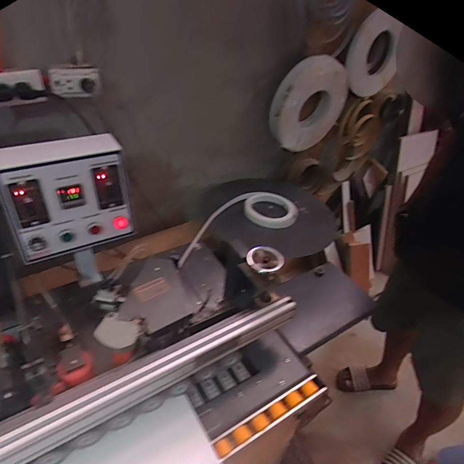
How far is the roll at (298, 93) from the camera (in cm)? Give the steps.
Endpoints: (332, 57), (282, 148)
True size: about 39.6 cm
Size in pixels = sqrt((332 - 282)^2 + (148 - 57)^2) = 104 px
Focal length: about 350 px
Distance from the camera = focal length * true size / size in pixels = 350 * 39.6 / 104 = 133.3 cm
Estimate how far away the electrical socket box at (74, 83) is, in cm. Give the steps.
Endpoints: (48, 81), (100, 79)
True size: about 12.4 cm
Size in pixels = sqrt((100 - 48)^2 + (81 - 79)^2) = 52 px
Distance from the camera = focal length * true size / size in pixels = 350 * 12.4 / 52 = 83.5 cm
